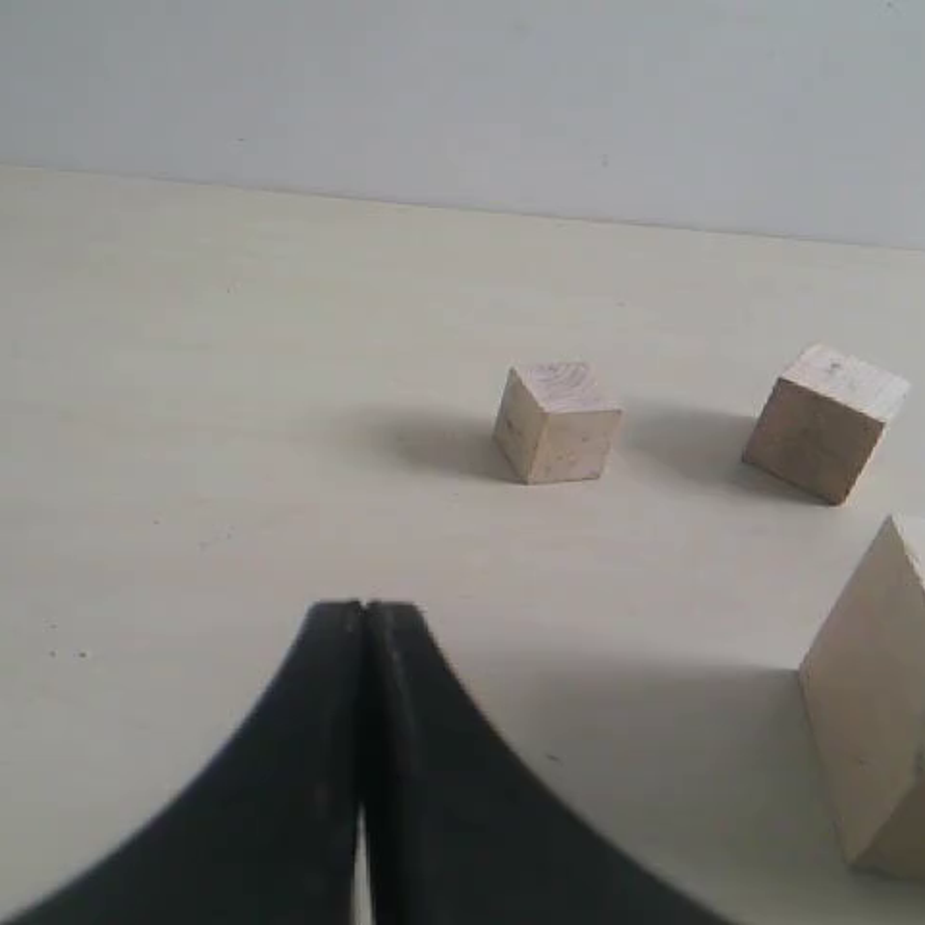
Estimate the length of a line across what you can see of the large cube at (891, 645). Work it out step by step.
Real size ≈ 10.9 cm
Opposite edges: (891, 517), (891, 875)
Size in the image = 875 - 517 = 358 px
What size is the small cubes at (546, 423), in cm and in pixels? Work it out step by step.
Real size ≈ 5.7 cm
Opposite edges: (496, 423), (619, 423)
Size in the image = 619 - 496 = 123 px
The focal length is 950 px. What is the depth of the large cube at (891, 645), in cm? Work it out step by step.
Distance from the camera = focal length · real size / size in the image = 950 · 10.9 / 358 = 28.9 cm
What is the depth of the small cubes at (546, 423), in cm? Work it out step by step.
Distance from the camera = focal length · real size / size in the image = 950 · 5.7 / 123 = 44.0 cm
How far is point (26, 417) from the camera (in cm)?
42.4
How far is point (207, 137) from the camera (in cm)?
63.3
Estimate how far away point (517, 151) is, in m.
0.649
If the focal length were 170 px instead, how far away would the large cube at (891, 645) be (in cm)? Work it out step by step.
Distance from the camera = focal length · real size / size in the image = 170 · 10.9 / 358 = 5.2 cm
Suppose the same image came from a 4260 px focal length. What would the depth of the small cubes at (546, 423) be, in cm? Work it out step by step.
Distance from the camera = focal length · real size / size in the image = 4260 · 5.7 / 123 = 197.4 cm
